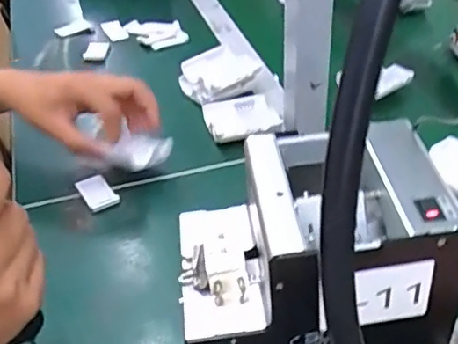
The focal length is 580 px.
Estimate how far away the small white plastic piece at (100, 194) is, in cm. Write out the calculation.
Edge pixels: (88, 177), (108, 208)
Actual size ≈ 3.7 cm
Size in the image = √((108 - 88)² + (208 - 177)²) = 37 px
Depth = focal length × actual size / size in the image = 580 × 3.7 / 37 = 58.0 cm
